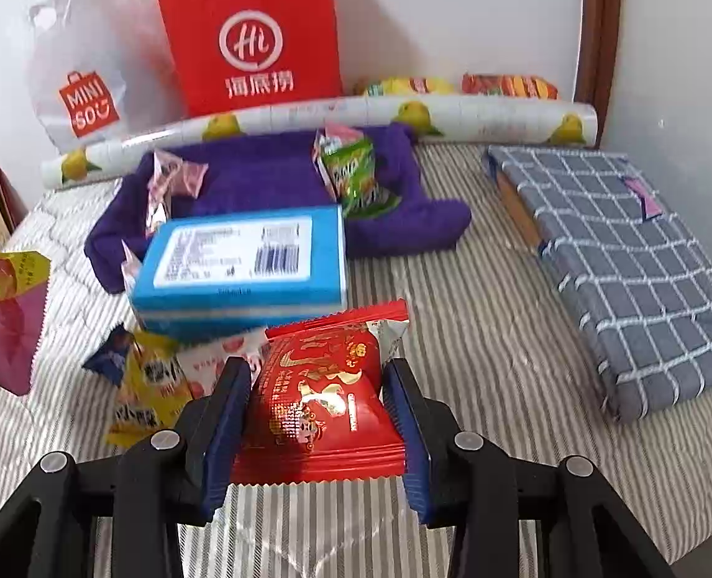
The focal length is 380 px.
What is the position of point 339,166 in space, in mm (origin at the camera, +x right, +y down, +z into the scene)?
(-15, -120, 362)

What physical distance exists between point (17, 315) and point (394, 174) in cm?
38.2

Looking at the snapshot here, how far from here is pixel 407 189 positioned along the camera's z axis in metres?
0.371

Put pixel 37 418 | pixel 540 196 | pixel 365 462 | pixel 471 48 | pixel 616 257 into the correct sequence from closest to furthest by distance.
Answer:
pixel 365 462
pixel 37 418
pixel 616 257
pixel 540 196
pixel 471 48

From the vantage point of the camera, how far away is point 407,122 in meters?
0.447

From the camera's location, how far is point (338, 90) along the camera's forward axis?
0.473 meters

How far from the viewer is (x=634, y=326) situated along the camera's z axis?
23.9cm

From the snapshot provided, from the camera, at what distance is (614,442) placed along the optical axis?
209mm

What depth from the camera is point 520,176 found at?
0.357 m

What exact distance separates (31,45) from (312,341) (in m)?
0.589

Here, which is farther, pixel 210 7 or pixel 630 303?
pixel 210 7

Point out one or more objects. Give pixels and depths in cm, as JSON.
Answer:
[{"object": "small shiny red snack packet", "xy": [319, 395], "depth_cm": 10.2}]

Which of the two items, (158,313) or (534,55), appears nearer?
(158,313)

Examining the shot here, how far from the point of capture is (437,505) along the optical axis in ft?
0.217

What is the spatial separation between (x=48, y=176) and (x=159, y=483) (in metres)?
0.613

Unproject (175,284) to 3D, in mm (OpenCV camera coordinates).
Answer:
(-123, -2, 242)

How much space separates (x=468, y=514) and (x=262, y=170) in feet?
1.471

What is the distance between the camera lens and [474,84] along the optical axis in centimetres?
53.2
